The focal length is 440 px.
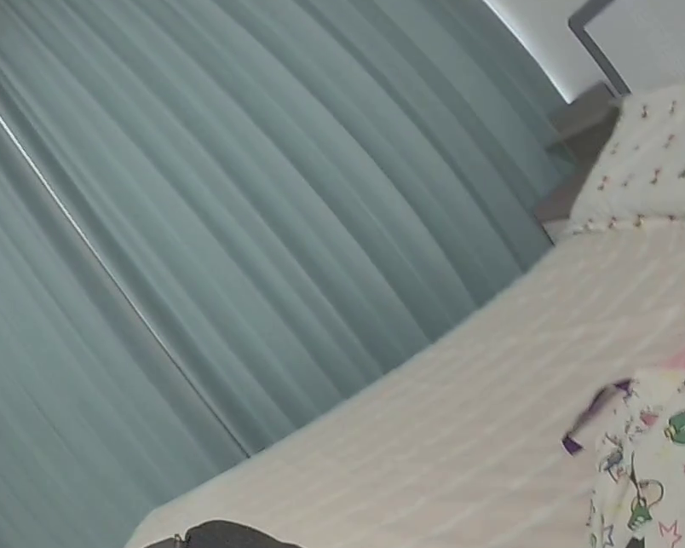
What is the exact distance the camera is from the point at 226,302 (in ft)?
5.046

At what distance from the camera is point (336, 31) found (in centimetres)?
150.5

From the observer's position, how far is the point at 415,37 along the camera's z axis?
1.531m

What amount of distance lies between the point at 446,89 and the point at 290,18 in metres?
0.591

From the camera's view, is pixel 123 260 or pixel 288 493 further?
pixel 123 260

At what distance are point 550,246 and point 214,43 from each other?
1381mm

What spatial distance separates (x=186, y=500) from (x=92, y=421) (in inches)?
25.81

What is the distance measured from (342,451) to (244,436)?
749 mm

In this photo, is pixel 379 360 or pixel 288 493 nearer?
pixel 288 493

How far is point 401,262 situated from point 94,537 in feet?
5.951

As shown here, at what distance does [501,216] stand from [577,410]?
107.6cm

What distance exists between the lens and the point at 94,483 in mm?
1574

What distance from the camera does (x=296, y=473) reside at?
96.7 cm

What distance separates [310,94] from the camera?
1512 millimetres

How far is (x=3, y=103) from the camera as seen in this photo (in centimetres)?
142.1

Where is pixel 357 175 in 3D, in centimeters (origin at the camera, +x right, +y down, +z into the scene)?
(5.8, -33.0, 154.0)

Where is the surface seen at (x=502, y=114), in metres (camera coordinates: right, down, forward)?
(0.581, -0.550, 1.575)

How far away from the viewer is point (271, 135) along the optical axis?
4.951 feet

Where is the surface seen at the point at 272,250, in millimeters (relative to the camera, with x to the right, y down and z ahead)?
(-239, -84, 1536)

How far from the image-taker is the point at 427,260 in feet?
5.152
